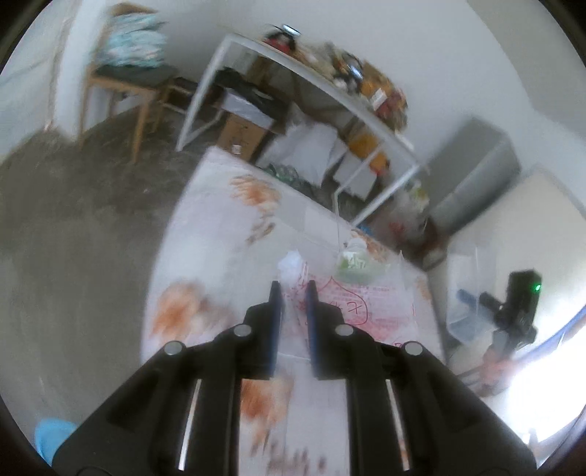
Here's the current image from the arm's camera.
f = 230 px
1. Can you measure the surface at (x=198, y=120) to the small white crumpled scrap @ (x=291, y=262)?
A) 1.696 m
B) 0.790 m
A) 1.696 m
2. What depth does the camera see the brown cardboard box @ (x=242, y=134) at?
A) 9.237 m
B) 4.632 m
C) 2.323 m
D) 1.165 m
D) 1.165 m
3. If you measured straight from the grey cabinet @ (x=476, y=183) to the orange-flower cloth @ (x=220, y=227) with a ruler, what would you get?
A) 9.210 m
B) 2.686 m
C) 6.108 m
D) 4.051 m
B) 2.686 m
4. The orange-flower cloth @ (x=220, y=227) or the long white-framed table @ (x=327, y=86), farther from camera?
A) the long white-framed table
B) the orange-flower cloth
A) the long white-framed table
5. need distance the surface at (x=434, y=115) to the brown cardboard box @ (x=242, y=134)
A) 0.466 m
B) 2.235 m
C) 1.021 m
B) 2.235 m
6. Is the surface at (x=198, y=120) less than 0.7 m from the camera?
A) Yes
B) No
B) No
